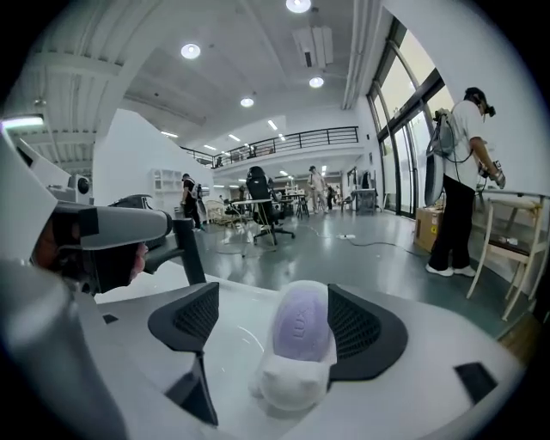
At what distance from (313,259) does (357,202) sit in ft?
11.93

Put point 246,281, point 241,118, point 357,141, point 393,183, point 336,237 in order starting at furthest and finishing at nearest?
point 241,118 → point 357,141 → point 393,183 → point 336,237 → point 246,281

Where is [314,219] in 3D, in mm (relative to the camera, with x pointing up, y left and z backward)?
(41, -1031, -3247)

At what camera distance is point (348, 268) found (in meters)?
1.05

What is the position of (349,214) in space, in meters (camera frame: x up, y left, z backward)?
(0.204, -2.243, -3.597)

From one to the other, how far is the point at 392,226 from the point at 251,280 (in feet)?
8.70

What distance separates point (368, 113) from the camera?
3149 millimetres

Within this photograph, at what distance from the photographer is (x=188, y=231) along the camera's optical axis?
0.770 feet

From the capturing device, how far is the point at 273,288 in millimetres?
925

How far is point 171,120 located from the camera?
14.846ft

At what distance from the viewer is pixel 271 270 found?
117.6 centimetres

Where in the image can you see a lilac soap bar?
[301,322]

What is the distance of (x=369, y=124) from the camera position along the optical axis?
3.24 meters

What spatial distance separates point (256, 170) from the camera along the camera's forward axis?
1.68 metres

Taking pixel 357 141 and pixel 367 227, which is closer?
pixel 367 227

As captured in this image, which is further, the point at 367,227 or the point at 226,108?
the point at 226,108

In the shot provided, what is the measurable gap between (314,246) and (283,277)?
0.75 m

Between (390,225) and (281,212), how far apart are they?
2.19 metres
